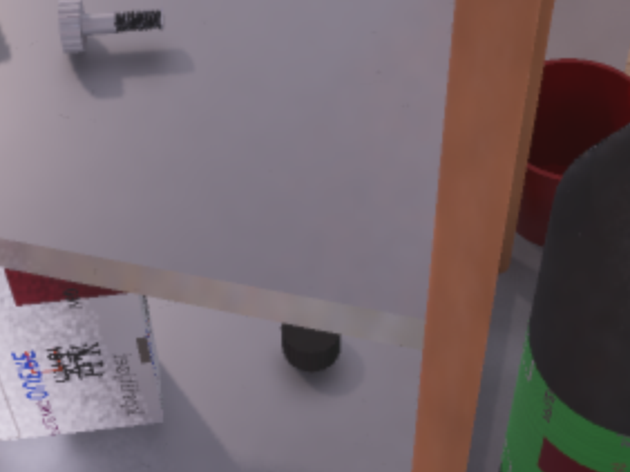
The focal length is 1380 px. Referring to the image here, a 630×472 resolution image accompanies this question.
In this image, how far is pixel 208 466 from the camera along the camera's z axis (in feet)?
2.240

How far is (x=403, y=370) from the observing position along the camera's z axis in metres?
0.715

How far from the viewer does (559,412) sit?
1.813 ft

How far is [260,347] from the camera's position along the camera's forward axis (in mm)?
724

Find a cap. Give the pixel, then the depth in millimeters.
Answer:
[309,347], 702 millimeters

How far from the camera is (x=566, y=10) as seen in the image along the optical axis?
1179 millimetres

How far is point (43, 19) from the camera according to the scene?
503mm

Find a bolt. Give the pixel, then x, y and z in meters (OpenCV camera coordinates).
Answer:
(99, 23), at (-0.076, -0.075, 0.483)

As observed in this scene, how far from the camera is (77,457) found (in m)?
0.686
